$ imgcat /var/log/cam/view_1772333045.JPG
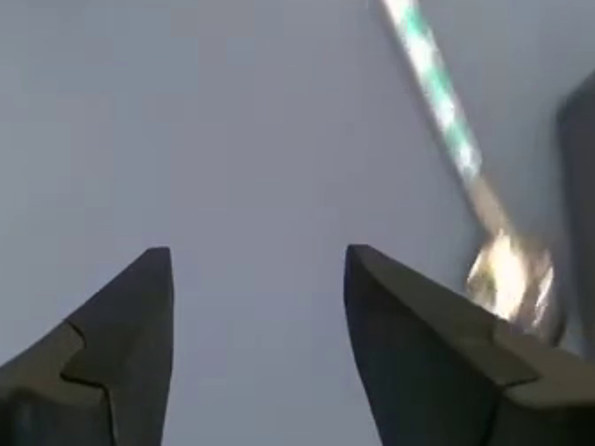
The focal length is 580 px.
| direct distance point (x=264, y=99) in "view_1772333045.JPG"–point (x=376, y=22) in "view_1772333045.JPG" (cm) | 7 |
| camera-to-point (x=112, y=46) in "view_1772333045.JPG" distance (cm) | 25 |
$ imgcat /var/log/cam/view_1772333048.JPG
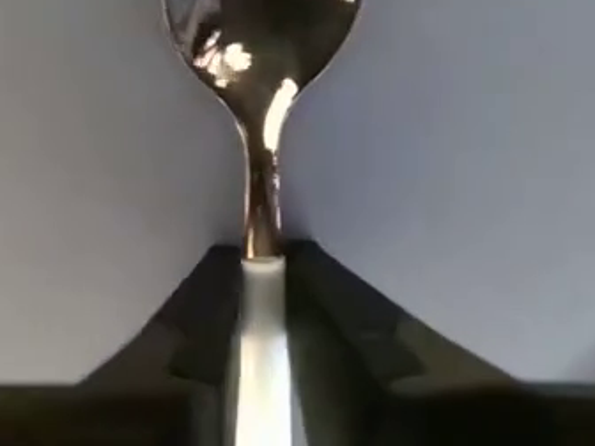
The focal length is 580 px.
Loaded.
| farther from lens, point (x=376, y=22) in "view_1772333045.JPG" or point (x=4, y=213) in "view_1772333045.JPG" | point (x=376, y=22) in "view_1772333045.JPG" |
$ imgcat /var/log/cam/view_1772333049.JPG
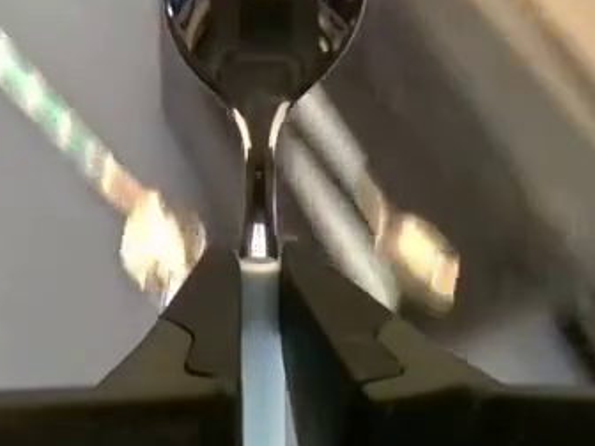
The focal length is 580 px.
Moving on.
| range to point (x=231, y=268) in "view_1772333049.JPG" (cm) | 10 |
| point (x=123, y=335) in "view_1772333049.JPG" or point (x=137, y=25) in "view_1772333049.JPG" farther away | point (x=137, y=25) in "view_1772333049.JPG" |
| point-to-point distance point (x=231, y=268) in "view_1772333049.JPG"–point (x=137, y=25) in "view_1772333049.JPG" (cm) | 27 |
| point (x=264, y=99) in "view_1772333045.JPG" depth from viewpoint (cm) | 26 |
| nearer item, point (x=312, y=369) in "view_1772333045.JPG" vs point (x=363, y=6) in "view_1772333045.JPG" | point (x=312, y=369) in "view_1772333045.JPG" |
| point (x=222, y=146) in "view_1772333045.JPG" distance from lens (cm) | 25 |
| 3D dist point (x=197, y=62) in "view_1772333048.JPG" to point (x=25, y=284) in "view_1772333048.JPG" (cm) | 5 |
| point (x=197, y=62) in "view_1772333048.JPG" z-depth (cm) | 8 |
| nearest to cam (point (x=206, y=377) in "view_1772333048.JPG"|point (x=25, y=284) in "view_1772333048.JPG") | point (x=206, y=377) in "view_1772333048.JPG" |
